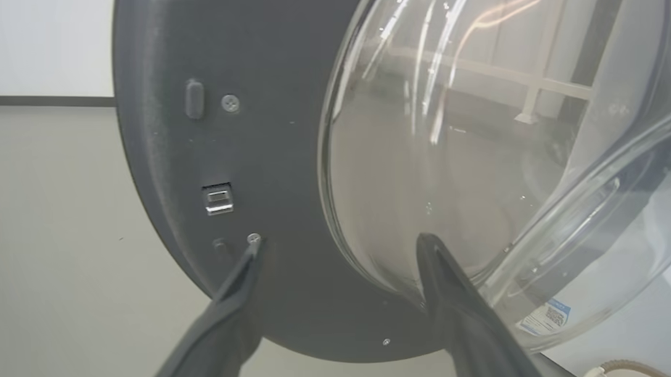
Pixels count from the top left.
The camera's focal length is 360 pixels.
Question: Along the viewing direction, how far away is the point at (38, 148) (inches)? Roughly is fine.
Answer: Approximately 35 in

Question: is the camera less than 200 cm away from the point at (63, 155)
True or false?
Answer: True

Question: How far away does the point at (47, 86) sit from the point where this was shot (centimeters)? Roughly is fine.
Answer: Approximately 97 cm

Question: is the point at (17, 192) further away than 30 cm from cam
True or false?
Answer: True

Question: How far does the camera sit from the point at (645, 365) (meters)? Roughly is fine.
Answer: Approximately 0.44 m

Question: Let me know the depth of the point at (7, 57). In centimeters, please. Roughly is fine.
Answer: Approximately 93 cm

